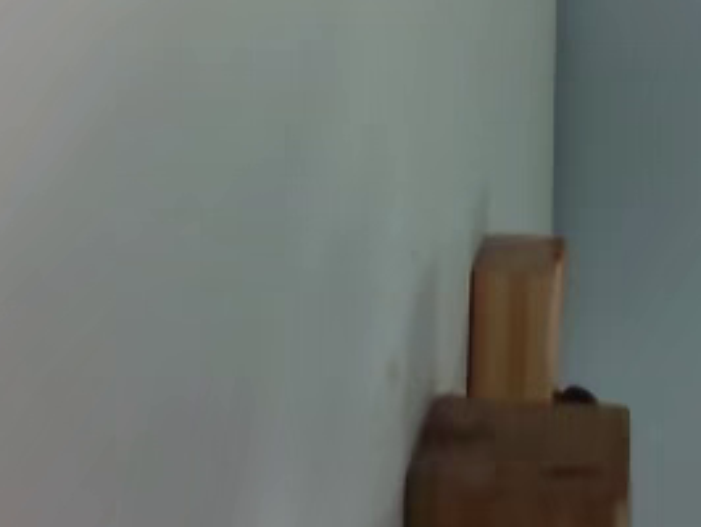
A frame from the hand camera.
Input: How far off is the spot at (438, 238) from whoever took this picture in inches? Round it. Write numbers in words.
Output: Nine inches
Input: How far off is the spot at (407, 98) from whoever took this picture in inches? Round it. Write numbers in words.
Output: Eight inches
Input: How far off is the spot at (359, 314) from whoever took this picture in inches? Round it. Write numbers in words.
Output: Seven inches
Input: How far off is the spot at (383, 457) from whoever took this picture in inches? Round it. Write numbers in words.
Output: Eight inches
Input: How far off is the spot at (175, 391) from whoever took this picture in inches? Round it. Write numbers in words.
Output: Four inches
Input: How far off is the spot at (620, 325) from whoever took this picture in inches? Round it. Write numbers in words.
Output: Twenty-two inches
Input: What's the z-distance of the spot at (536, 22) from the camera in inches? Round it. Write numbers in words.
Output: Seventeen inches
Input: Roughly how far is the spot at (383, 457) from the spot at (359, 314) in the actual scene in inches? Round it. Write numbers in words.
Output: One inch
